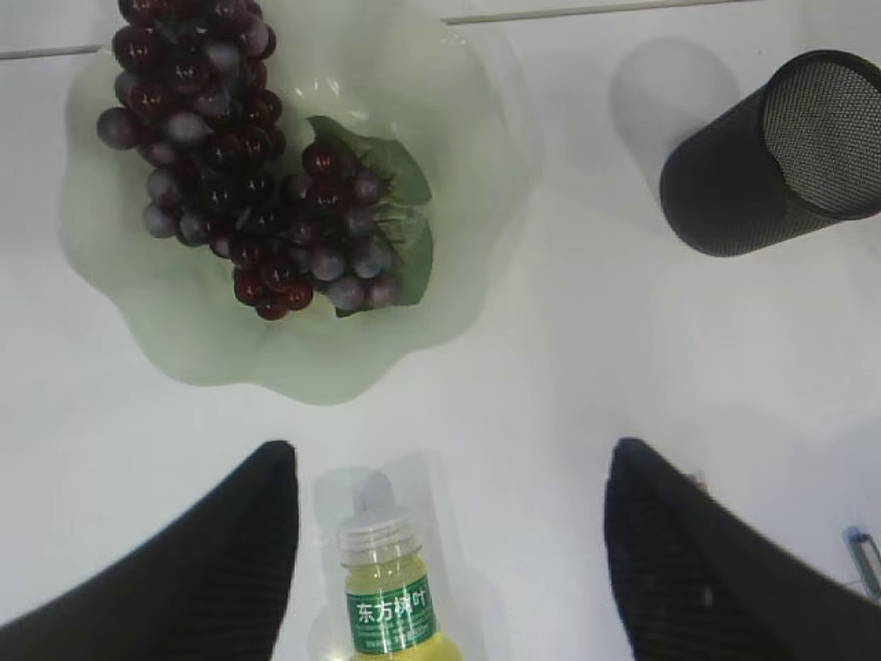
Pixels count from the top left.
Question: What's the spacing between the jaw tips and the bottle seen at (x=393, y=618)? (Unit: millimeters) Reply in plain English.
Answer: Straight-line range from the fingertips to the bottle seen at (x=393, y=618): 225 millimeters.

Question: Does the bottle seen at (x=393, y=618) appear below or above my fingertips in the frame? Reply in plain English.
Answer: In the frame, the bottle seen at (x=393, y=618) is below the fingertips.

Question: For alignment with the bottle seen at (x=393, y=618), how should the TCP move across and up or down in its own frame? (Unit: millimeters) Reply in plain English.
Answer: In gripper coordinates, pointing the fingers straight at the bottle seen at (x=393, y=618) calls for a shift of 25 millimeters to the left and 173 millimeters down.

